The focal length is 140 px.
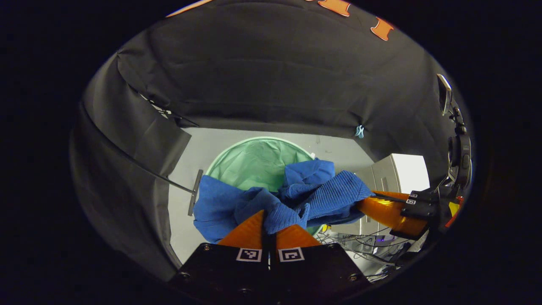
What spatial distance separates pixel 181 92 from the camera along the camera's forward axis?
56.3cm

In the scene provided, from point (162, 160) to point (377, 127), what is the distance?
5.071ft

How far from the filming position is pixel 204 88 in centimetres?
57.9

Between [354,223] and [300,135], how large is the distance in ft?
2.61

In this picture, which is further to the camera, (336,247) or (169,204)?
(169,204)

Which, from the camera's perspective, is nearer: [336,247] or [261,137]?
[336,247]

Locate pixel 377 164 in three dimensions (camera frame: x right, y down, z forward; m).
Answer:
(0.462, 0.056, 0.448)

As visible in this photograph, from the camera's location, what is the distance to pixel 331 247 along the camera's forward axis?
0.07m

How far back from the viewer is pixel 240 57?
0.44m

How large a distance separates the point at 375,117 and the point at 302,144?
630 mm

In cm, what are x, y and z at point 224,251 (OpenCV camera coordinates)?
(-3.3, 7.9, 6.7)

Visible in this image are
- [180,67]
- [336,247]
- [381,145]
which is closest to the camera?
[336,247]

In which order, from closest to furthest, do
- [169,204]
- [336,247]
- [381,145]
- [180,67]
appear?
[336,247], [180,67], [169,204], [381,145]

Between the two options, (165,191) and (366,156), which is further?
(366,156)

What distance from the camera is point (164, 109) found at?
652mm

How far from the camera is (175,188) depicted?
2.258ft

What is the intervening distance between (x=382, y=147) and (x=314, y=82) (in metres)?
0.95

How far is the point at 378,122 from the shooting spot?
77.0cm

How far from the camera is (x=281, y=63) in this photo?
0.50 metres

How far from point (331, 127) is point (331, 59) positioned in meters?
0.59

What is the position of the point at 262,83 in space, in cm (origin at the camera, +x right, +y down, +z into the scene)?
(-4.2, -40.8, 60.7)

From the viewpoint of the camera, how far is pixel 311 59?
0.45 meters

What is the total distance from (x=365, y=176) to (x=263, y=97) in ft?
2.32
